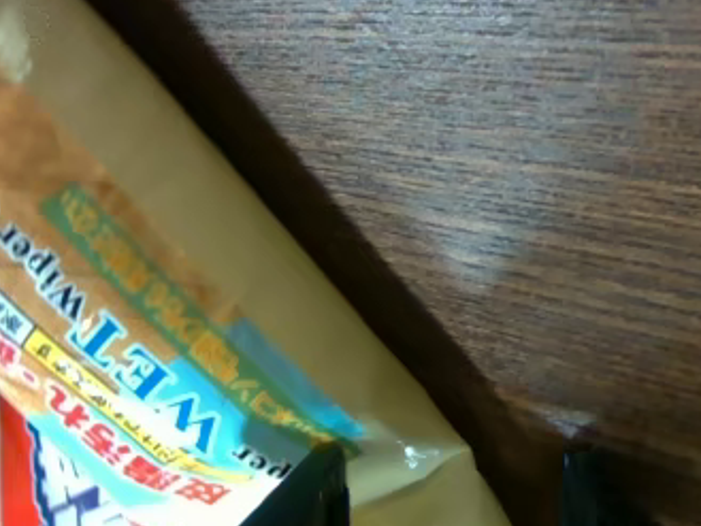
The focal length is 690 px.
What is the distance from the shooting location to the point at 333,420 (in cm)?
9.9

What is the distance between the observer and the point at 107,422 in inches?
4.45

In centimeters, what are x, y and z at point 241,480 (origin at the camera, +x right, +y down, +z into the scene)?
(-1.5, 3.2, 10.7)

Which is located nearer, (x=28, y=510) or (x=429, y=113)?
(x=429, y=113)

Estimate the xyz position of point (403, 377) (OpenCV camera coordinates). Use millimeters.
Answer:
(8, 17, 102)

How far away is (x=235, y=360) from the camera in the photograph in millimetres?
100

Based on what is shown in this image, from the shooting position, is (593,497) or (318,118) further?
(318,118)

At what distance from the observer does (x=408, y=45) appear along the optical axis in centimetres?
8.2

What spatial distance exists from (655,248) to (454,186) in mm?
26

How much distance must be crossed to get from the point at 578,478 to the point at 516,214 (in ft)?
0.11

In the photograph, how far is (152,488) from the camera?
4.62 inches

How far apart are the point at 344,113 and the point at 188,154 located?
0.02 metres

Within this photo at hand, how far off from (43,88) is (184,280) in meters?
0.03

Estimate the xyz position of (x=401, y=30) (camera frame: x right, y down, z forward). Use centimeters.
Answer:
(0.6, -2.8, 8.2)

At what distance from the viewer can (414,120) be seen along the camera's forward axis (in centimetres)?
8.6

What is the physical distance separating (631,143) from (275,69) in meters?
0.05

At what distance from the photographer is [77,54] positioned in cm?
10.1

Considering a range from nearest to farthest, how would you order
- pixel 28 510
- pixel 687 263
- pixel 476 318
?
1. pixel 687 263
2. pixel 476 318
3. pixel 28 510

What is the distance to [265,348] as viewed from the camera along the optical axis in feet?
0.32

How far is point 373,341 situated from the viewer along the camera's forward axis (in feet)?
0.34

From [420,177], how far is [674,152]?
0.03 meters

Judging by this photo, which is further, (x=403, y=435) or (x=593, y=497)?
(x=403, y=435)

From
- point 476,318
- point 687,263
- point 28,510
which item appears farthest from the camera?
point 28,510
